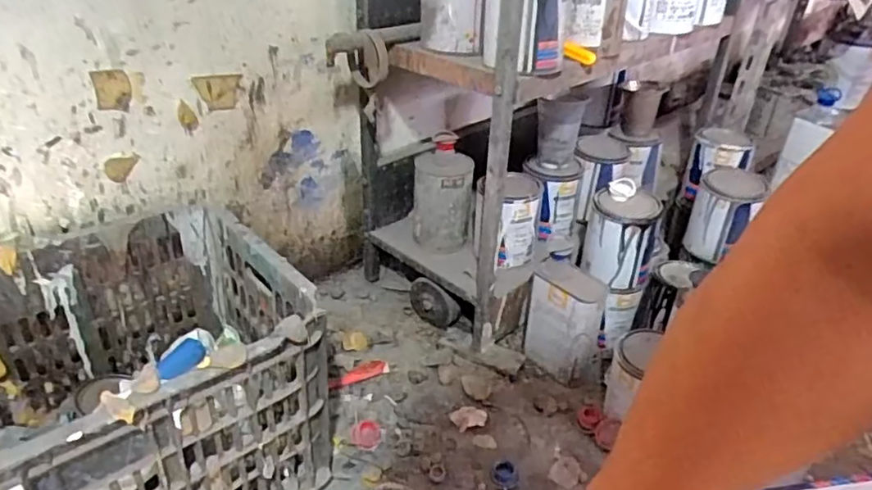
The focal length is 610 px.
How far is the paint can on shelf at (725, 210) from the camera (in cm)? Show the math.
Endpoints: (739, 169), (711, 264)
Real size: about 17.1 cm
Apparent size = sqrt((739 - 711)^2 + (264 - 169)^2) = 99 px
Distance from the camera = focal length * real size / apparent size = 610 * 17.1 / 99 = 105.4 cm
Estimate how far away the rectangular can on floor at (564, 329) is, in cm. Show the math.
Endpoints: (570, 263), (558, 380)
Real size: about 18.5 cm
Apparent size = sqrt((570 - 558)^2 + (380 - 263)^2) = 118 px
Distance from the camera = focal length * real size / apparent size = 610 * 18.5 / 118 = 95.6 cm
